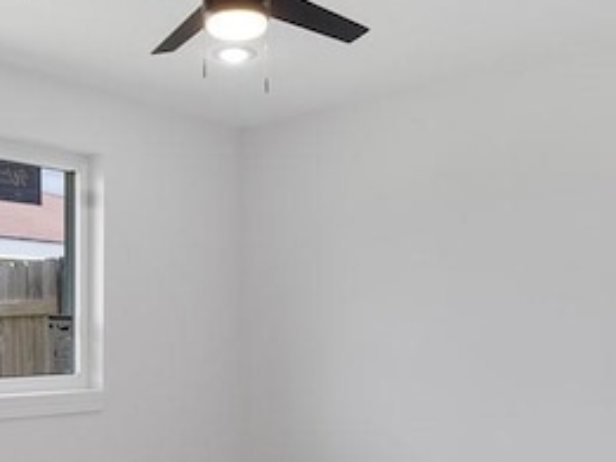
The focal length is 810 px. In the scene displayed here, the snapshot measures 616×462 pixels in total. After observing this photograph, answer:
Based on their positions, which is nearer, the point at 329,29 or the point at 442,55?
the point at 329,29

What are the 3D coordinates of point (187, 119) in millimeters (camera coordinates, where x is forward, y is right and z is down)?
(4569, -679, -606)

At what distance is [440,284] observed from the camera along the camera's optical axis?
4.03 m

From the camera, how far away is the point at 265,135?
480 cm

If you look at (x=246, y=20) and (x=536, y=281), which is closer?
(x=246, y=20)

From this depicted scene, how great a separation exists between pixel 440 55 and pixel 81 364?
224 cm

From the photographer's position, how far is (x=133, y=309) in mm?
4139

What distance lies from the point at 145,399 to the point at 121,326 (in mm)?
419

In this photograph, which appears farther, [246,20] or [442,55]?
[442,55]

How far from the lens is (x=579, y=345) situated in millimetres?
3591

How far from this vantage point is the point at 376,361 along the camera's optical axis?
13.8ft

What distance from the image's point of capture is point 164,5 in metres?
3.08

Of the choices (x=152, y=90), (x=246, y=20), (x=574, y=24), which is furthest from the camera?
(x=152, y=90)

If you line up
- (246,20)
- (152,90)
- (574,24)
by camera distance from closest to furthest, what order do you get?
(246,20)
(574,24)
(152,90)

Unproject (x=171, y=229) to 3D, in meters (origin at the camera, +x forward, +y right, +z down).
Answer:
(4.40, -0.75, 0.00)

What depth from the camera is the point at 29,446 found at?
140 inches

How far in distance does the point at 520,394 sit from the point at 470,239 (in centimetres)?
76

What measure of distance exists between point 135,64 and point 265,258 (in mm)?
1441

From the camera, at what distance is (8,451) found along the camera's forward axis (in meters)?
3.46

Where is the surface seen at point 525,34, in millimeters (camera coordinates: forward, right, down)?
(3522, 857, -771)

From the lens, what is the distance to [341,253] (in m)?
4.40

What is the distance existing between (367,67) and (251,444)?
2.23 meters

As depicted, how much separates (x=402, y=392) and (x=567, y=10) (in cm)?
187
